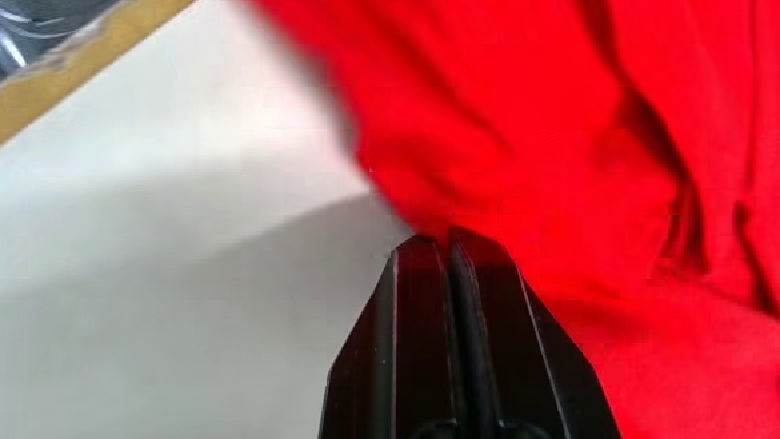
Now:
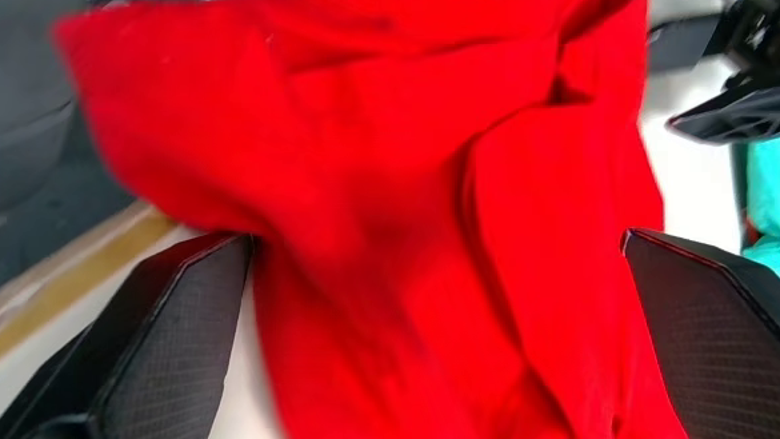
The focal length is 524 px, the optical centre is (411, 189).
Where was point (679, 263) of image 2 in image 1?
on the gripper
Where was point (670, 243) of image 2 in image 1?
on the gripper
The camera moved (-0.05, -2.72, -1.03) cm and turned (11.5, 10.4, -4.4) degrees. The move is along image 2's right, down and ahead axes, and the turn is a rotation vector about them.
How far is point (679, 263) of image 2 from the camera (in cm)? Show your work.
Match in image 1: it moves with the camera, so can't triangulate
Estimated depth: about 8.3 cm
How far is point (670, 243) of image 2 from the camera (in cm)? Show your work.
Match in image 1: it moves with the camera, so can't triangulate
Estimated depth: about 8.8 cm
